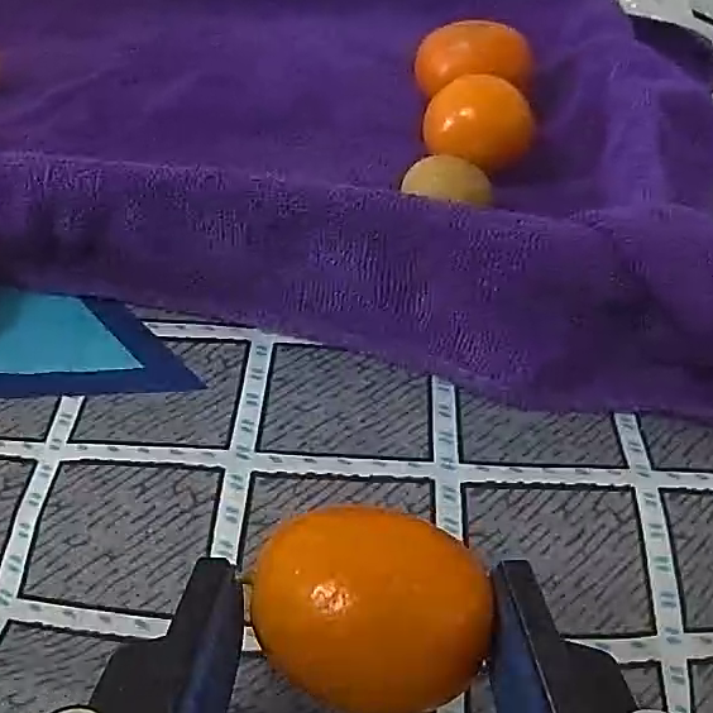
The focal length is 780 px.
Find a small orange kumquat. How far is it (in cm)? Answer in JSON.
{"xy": [368, 608], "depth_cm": 9.7}
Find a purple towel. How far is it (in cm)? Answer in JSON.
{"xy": [220, 181], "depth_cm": 17.0}
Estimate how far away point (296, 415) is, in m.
0.170
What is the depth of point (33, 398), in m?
0.172
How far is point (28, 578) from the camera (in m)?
0.139
